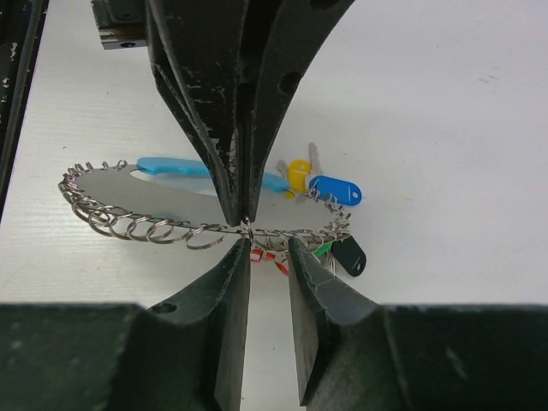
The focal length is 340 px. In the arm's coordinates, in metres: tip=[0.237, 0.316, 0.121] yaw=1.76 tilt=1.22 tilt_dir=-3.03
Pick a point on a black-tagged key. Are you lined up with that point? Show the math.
Black-tagged key: pixel (347, 250)
Where the gripper would land if it went straight down: (240, 275)
Error right in the picture ≈ 0.084 m
Error up in the picture ≈ 0.020 m
Picture right, in the arm's axes = (cos(yaw), sin(yaw)) = (cos(1.76), sin(1.76)) = (-0.188, 0.982)
Picture up, in the arm's axes = (-sin(yaw), cos(yaw)) = (-0.982, -0.188)
Move = error right × picture right + error up × picture up = 0.084 × (-0.188, 0.982) + 0.020 × (-0.982, -0.188) = (-0.035, 0.079) m
Goal = tip + move = (0.237, 0.316) + (-0.035, 0.079) = (0.202, 0.395) m
Distance to move = √((-0.035)² + 0.079²) = 0.086 m
Lined up (within 0.02 m)? 0.086 ≥ 0.02, so no
